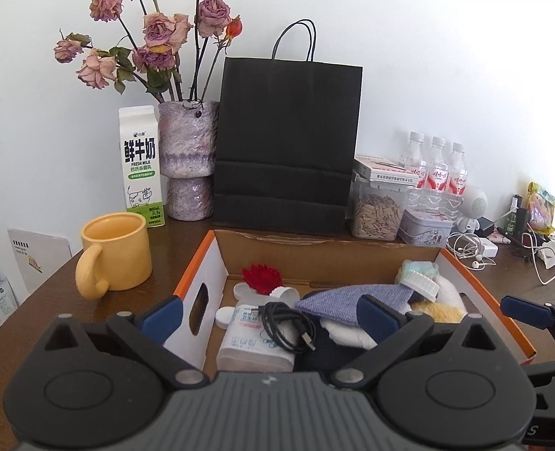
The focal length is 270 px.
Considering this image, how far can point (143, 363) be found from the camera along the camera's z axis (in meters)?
0.06

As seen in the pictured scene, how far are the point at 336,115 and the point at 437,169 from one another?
281 millimetres

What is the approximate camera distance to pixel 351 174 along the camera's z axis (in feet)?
1.67

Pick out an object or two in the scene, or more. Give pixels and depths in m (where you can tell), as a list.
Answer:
- white wall (436,59): 0.477 m
- brown table (34,297)
- cardboard box (326,247): 0.346 m

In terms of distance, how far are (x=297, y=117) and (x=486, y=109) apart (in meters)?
0.53

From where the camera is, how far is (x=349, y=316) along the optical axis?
0.21m

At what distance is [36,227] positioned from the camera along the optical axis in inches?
27.45

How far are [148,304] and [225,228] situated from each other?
0.838 ft

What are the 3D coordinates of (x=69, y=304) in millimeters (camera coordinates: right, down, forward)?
(-267, 101, 265)

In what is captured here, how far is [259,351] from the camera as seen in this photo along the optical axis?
0.656 feet

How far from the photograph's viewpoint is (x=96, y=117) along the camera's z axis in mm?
561

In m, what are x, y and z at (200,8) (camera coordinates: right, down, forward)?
(-0.119, -0.343, 0.317)

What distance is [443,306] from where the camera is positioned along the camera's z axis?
212 mm

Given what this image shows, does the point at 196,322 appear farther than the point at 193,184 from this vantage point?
No

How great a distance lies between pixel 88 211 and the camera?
66.3cm

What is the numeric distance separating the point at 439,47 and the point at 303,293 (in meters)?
0.64

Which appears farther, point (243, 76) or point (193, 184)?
point (193, 184)

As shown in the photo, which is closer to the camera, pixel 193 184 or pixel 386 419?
pixel 386 419
